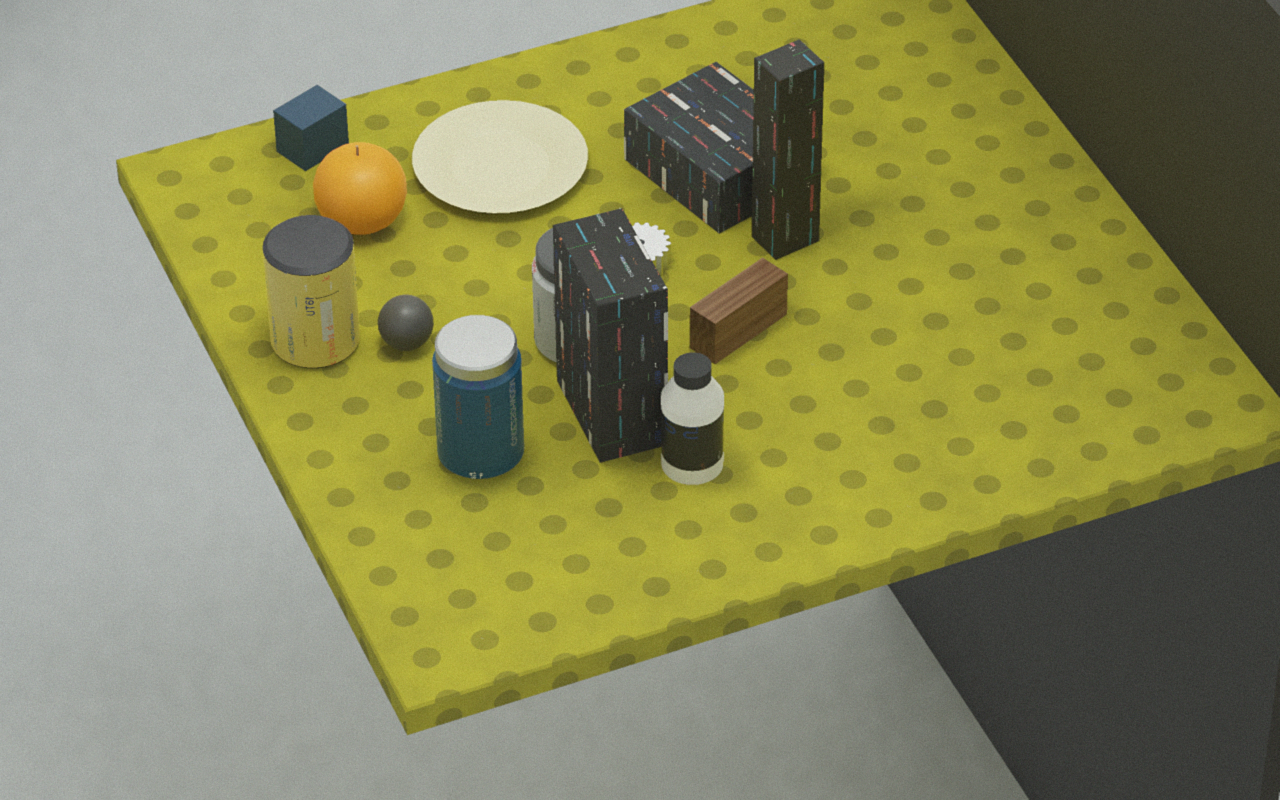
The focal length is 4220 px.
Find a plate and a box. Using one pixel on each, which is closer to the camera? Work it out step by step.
Plate: at (499, 156), depth ≈ 367.2 cm
Box: at (610, 333), depth ≈ 330.4 cm
Depths: 330.4 < 367.2
Closer to the camera: box
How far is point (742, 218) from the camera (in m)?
3.609
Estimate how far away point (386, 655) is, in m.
3.241
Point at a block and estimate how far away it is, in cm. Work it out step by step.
Position in the image: (738, 310)
Opposite edges: (690, 344), (787, 276)
Span in pixels = √((787 - 690)² + (344 - 276)²) = 118 px
True span ≈ 9.9 cm
Distance from the camera = focal length × true span / span in pixels = 4220 × 9.9 / 118 = 354.1 cm
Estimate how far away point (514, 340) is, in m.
3.320
